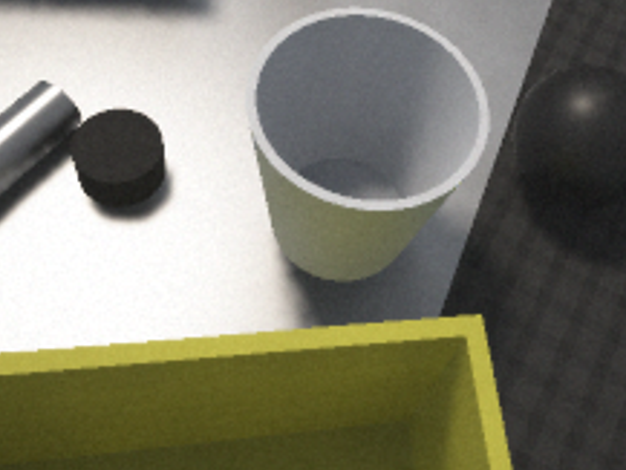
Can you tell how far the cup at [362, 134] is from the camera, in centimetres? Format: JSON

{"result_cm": 32.1}

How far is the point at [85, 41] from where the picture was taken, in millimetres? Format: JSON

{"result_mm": 352}

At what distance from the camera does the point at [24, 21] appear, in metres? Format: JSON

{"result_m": 0.354}

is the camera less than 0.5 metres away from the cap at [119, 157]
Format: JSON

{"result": true}

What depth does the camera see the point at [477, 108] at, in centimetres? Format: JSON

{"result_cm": 26.3}

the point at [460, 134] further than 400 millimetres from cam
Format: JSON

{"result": false}

